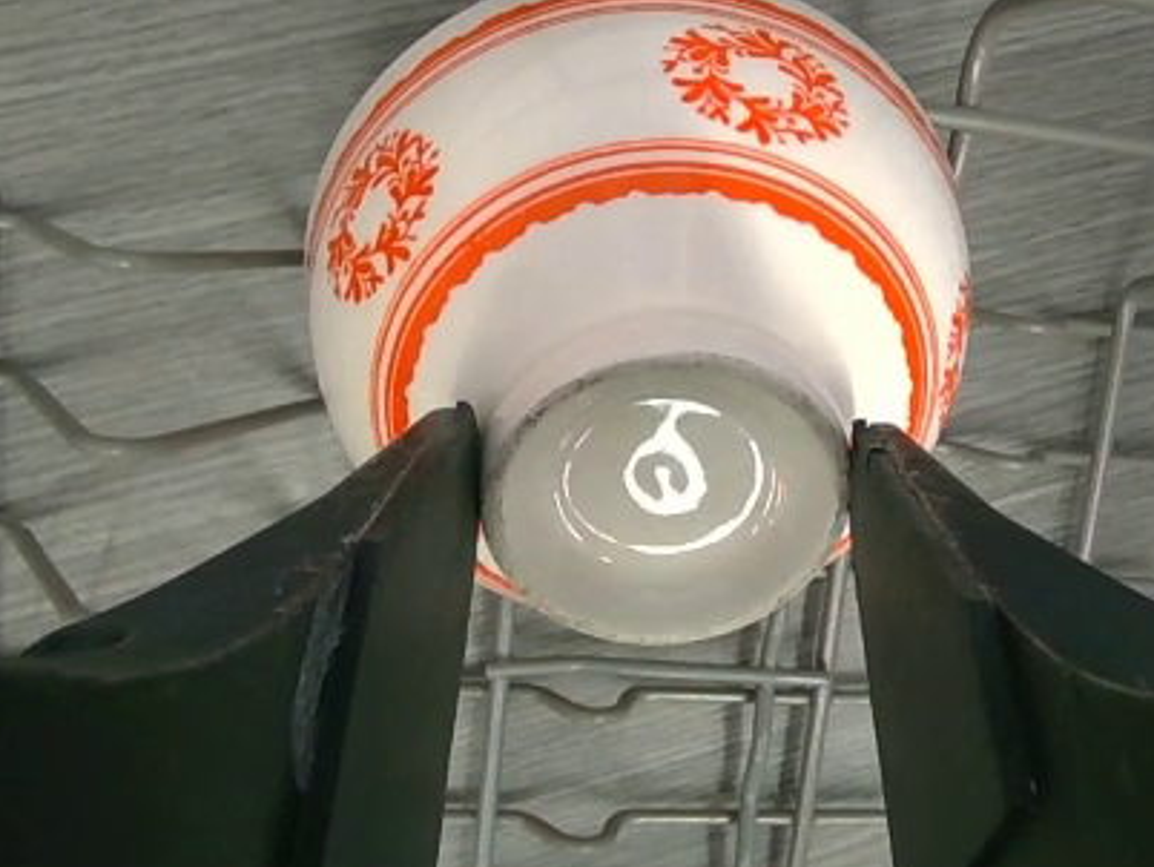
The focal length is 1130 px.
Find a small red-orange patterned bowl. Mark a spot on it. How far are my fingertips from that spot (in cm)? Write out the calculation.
Where the fingertips would meet: pixel (669, 447), depth: about 14.9 cm
Small red-orange patterned bowl: pixel (638, 213), depth: about 13.5 cm
Ahead = object depth - fingertip depth = 13.5 - 14.9 = -1.4 cm
Right of the fingertips: about -0.3 cm
Down from the fingertips: about -3.0 cm
Distance = sqrt(ahead^2 + right^2 + down^2) = sqrt((-1.4)^2 + (-0.3)^2 + (-3.0)^2) = 3.3 cm
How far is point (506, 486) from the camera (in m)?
0.131
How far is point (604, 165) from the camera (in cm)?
13.7
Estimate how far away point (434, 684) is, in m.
0.120
